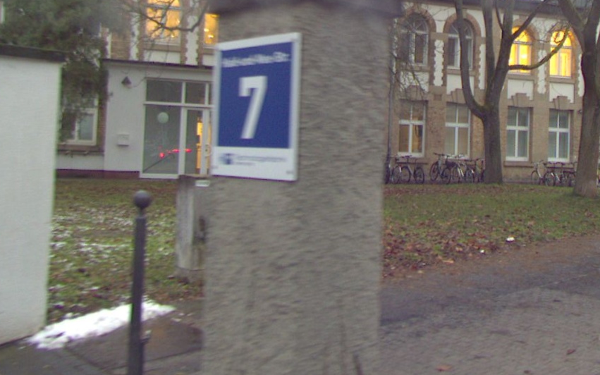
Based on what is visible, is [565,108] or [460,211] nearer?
[460,211]

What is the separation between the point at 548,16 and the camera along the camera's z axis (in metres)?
29.2

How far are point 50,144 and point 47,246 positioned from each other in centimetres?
349

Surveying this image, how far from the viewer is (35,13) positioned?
1882 centimetres

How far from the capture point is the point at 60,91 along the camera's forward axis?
4.95 m

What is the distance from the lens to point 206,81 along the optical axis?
79.2ft

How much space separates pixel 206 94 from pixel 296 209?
11932 millimetres

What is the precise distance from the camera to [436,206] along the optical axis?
13548mm

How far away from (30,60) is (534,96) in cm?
2738

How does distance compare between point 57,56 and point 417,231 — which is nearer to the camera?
point 57,56

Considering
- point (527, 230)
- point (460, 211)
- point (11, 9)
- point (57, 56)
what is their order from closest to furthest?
point (57, 56) → point (527, 230) → point (460, 211) → point (11, 9)

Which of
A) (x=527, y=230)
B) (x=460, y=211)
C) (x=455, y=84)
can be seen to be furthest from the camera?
(x=455, y=84)

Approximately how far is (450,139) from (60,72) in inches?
1009

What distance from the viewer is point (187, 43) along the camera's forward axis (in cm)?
2577

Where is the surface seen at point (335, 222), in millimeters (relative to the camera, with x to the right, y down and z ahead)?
(570, 511, 10786)

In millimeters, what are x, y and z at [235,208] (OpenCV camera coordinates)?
(-1196, 375, 13557)

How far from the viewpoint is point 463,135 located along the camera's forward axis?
96.5 ft

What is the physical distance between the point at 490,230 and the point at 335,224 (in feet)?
7.62

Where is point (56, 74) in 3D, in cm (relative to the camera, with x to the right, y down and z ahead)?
(-166, -76, 494)

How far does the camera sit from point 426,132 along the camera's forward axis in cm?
2846

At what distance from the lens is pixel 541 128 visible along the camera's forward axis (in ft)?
96.6

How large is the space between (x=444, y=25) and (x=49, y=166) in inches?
990

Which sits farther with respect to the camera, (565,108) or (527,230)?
(565,108)
